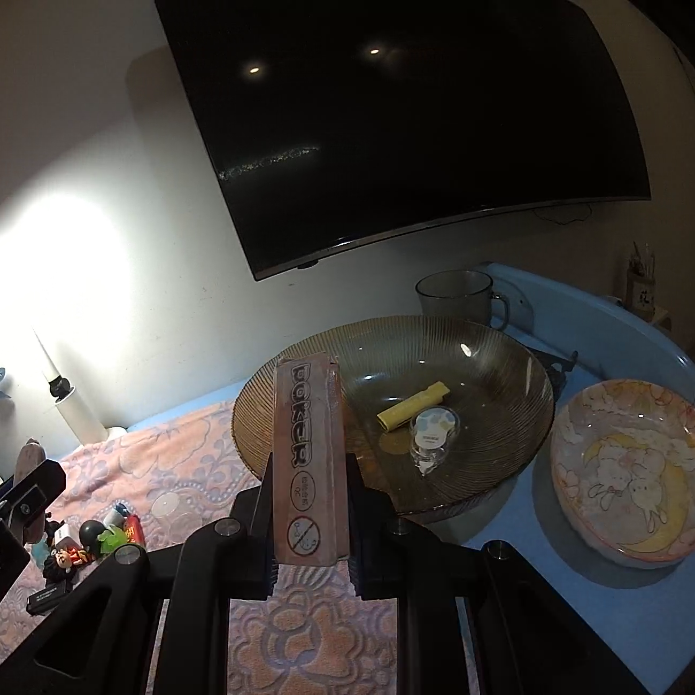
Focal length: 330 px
Question: The pink card box: how wide?
Answer: Close to 2.0 centimeters.

Question: Along the viewing direction, how far away is the white round label?
Answer: 27.6 centimeters or so.

Question: Given the pink card box and the dark curved screen, return the one farther from the camera.
Answer: It's the dark curved screen.

Question: I'd like the distance from the camera to the yellow bar.
Answer: Approximately 31.7 centimeters.

Question: Between the yellow bar at pixel (412, 406) and the patterned pink cloth at pixel (176, 481), how far is it?
Answer: Looks like 27.0 centimeters.

